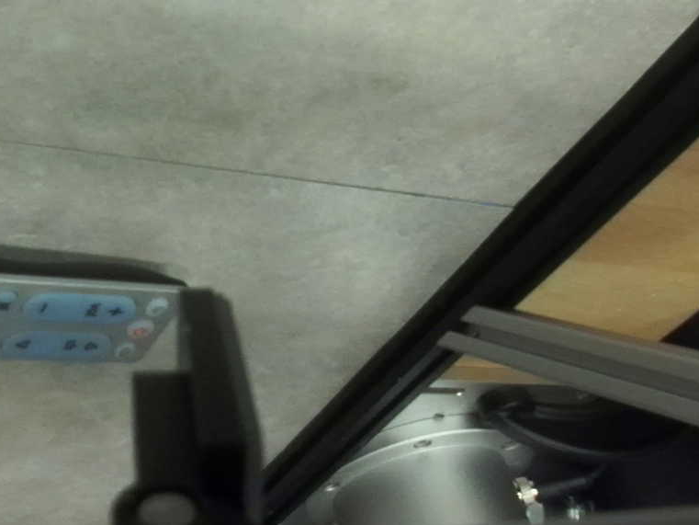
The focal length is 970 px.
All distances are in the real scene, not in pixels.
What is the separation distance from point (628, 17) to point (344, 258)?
126 millimetres

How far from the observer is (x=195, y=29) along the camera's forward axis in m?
0.275

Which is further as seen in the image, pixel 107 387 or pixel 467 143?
pixel 107 387

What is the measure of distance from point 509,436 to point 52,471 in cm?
24.7

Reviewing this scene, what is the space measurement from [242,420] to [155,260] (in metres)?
0.244

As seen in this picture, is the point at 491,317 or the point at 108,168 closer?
the point at 108,168

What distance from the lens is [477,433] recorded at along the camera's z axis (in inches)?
21.67

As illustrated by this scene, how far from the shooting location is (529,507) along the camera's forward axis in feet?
1.890

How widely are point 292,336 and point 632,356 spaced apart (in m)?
0.138

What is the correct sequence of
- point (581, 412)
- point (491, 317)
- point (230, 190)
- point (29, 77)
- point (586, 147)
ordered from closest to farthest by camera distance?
point (29, 77) → point (230, 190) → point (586, 147) → point (491, 317) → point (581, 412)

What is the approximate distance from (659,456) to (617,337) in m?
0.203

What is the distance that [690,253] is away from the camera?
458 millimetres

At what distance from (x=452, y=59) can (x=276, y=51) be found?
5.7cm

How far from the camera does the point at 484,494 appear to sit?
52.6 cm

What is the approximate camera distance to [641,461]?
54.1 centimetres

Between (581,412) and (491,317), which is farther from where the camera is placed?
(581,412)

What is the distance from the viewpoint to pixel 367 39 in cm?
29.9

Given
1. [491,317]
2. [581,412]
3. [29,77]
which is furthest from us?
[581,412]

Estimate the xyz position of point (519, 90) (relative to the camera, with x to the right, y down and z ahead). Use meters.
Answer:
(0.052, -0.054, 0.338)

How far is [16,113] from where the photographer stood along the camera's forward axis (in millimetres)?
279

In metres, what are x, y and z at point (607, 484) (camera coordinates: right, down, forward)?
(0.134, 0.119, 0.561)

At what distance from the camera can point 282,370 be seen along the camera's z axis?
0.445m

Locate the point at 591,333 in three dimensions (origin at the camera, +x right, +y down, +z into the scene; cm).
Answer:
(8.1, 2.5, 36.5)
